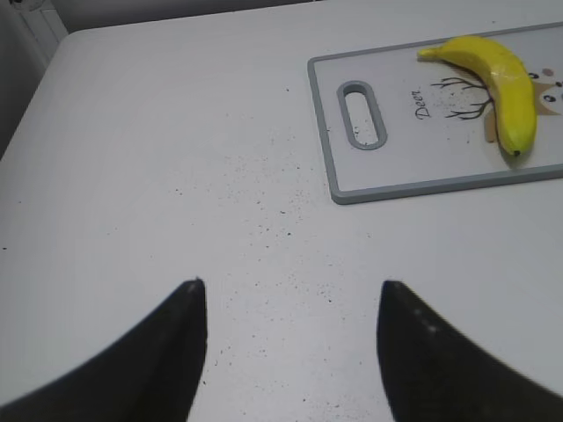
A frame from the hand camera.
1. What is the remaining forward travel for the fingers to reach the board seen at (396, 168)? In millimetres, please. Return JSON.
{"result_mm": 302}
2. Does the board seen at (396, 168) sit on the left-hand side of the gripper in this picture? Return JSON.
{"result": false}
